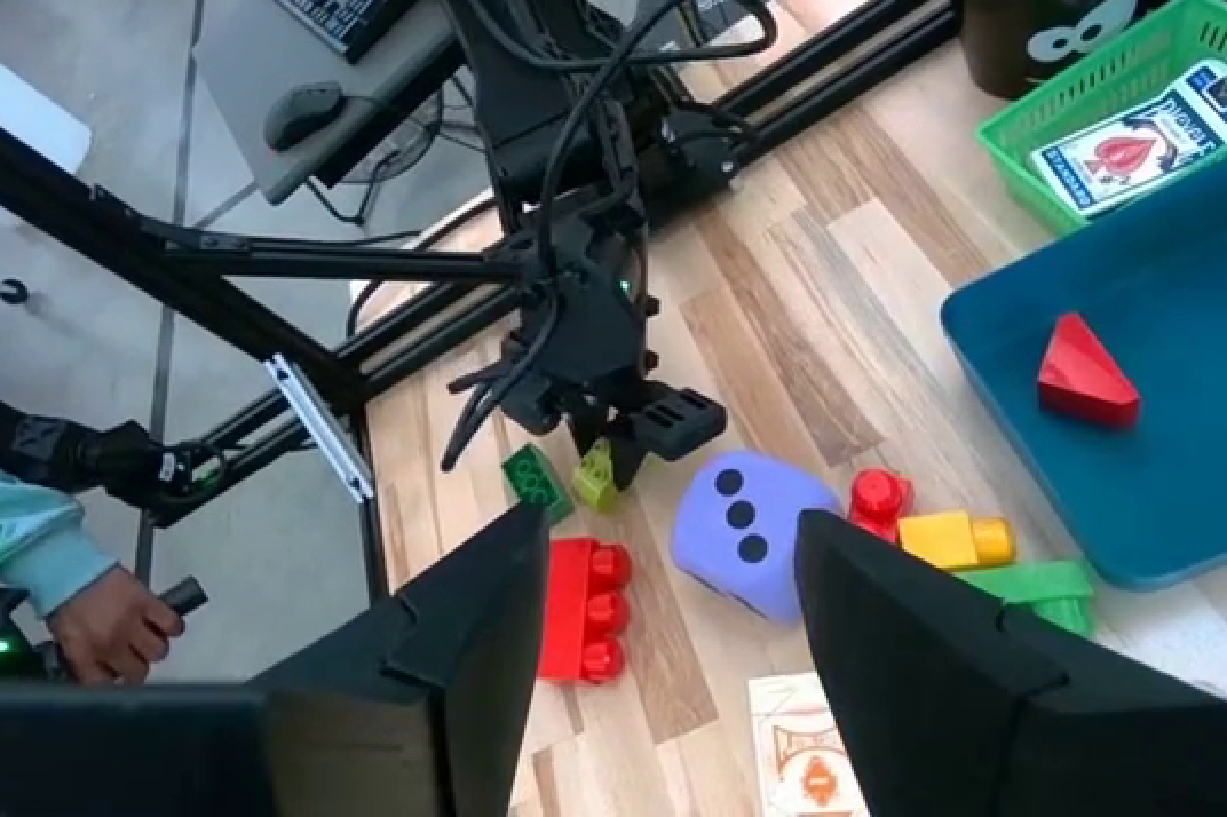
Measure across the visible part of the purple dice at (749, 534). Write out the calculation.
Physical size ≈ 8.2 cm
Edge pixels: (726, 594), (780, 460)
Apparent size = √((780 - 726)² + (594 - 460)²) = 144 px
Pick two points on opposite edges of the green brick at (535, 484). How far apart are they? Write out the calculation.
Physical size ≈ 6.7 cm
Edge pixels: (515, 452), (560, 521)
Apparent size = √((560 - 515)² + (521 - 452)²) = 82 px
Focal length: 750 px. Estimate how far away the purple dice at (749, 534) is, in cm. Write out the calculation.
Distance from the camera = focal length · physical size / apparent size = 750 · 8.2 / 144 = 42.7 cm
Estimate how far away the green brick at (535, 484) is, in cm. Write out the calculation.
Distance from the camera = focal length · physical size / apparent size = 750 · 6.7 / 82 = 61.3 cm
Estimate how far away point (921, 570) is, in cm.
8.2
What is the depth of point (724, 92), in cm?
67.4
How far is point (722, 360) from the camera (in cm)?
57.1
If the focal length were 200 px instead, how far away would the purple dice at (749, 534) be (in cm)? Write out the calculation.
Distance from the camera = focal length · physical size / apparent size = 200 · 8.2 / 144 = 11.4 cm
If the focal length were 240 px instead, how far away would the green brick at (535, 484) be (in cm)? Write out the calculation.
Distance from the camera = focal length · physical size / apparent size = 240 · 6.7 / 82 = 19.6 cm
